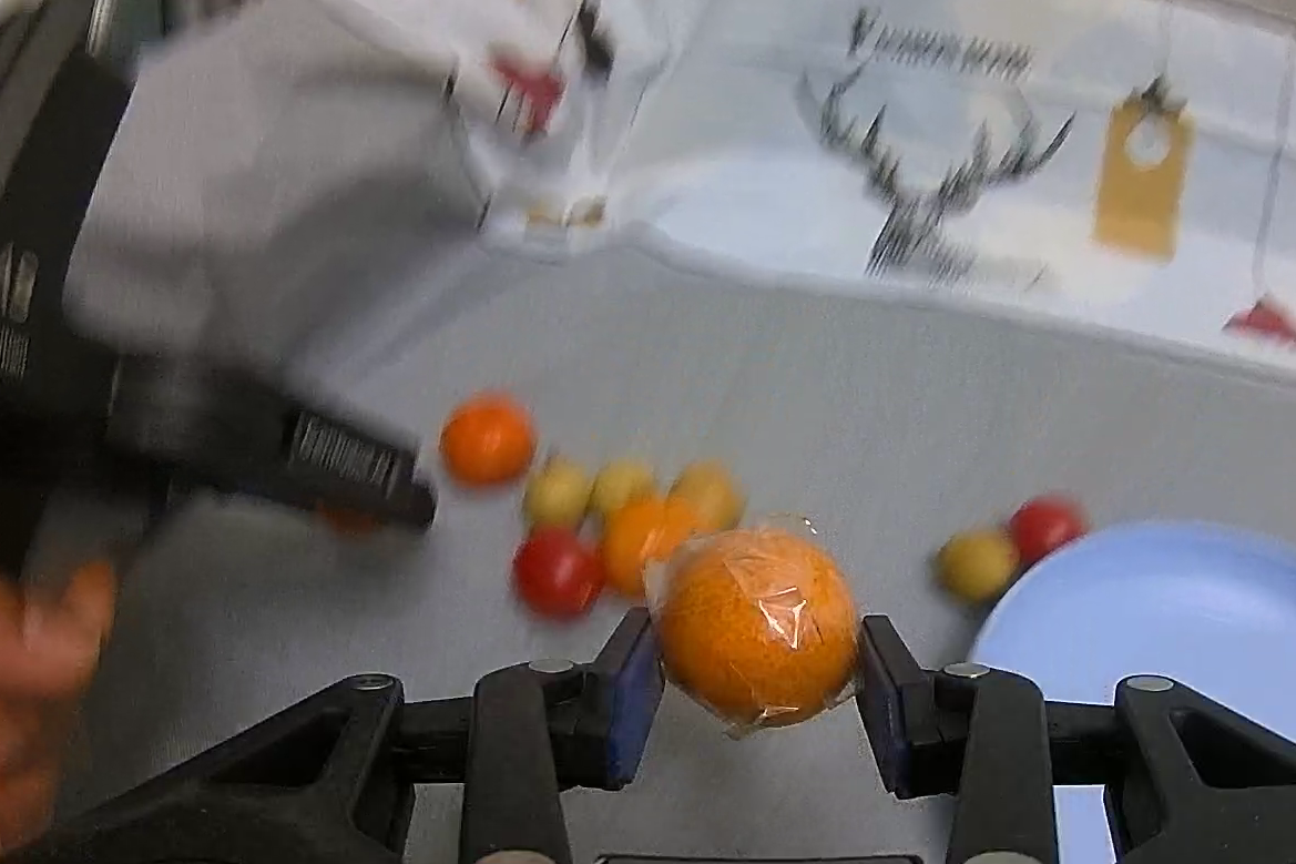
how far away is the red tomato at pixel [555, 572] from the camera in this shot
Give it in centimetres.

27.3 centimetres

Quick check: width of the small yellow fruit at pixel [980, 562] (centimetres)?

3.2 centimetres

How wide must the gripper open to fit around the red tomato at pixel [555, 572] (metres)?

0.032 metres

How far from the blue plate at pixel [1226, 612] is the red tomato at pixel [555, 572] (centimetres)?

25.0 centimetres

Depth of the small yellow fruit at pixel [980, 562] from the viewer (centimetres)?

29.7 centimetres

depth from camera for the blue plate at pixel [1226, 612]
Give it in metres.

0.279 metres

